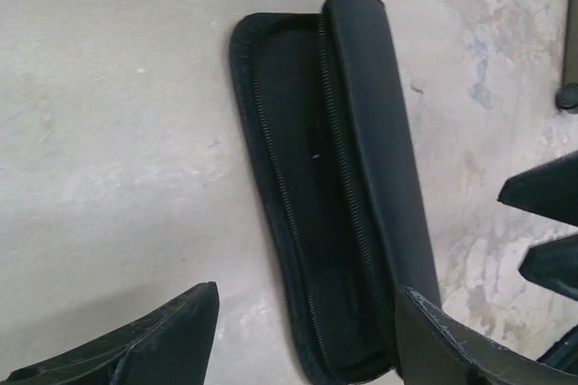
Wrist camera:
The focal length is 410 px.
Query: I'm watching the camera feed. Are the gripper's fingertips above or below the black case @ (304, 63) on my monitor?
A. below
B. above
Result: A
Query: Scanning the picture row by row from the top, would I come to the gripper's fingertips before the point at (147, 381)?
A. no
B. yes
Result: B
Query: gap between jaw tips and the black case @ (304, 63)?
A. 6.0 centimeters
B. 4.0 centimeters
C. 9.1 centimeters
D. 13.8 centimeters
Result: D
